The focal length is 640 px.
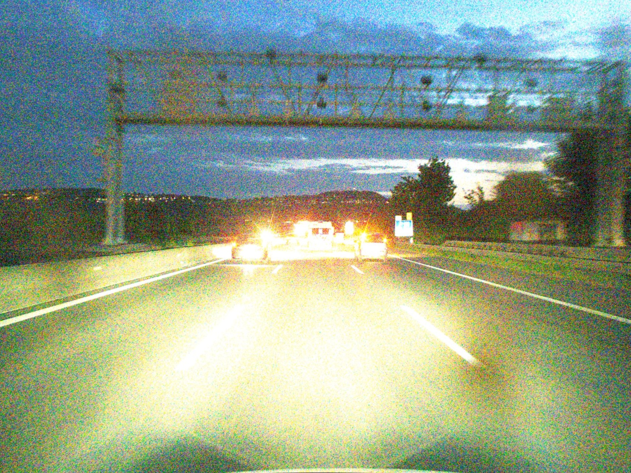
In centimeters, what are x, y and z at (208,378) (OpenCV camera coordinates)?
(-113, 143, 676)

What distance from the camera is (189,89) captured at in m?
23.7

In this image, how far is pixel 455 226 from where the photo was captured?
217 feet

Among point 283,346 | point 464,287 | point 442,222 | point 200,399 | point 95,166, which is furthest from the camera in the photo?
point 442,222

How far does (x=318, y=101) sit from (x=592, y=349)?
597 inches

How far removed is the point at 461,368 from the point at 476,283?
45.9 feet

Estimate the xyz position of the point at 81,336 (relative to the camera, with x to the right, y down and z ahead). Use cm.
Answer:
(-345, 139, 939)

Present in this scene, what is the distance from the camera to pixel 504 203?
4871 centimetres

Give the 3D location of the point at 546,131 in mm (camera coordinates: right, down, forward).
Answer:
(8655, -3775, 23838)

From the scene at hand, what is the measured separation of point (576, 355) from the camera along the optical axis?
27.5 ft

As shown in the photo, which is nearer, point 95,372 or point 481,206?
point 95,372

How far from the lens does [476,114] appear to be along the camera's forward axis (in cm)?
2379

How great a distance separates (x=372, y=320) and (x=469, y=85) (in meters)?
15.0

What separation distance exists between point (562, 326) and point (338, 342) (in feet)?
14.6

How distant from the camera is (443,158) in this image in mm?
79431

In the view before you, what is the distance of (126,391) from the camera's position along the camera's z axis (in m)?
6.17

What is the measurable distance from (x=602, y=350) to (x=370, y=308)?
213 inches

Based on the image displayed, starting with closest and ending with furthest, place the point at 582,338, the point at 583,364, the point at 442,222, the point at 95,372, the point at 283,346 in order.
the point at 95,372
the point at 583,364
the point at 283,346
the point at 582,338
the point at 442,222

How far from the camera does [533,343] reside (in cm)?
920

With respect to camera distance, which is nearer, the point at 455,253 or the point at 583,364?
the point at 583,364

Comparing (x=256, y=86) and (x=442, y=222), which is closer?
(x=256, y=86)

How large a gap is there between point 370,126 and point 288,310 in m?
12.4

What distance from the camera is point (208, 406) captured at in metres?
5.64
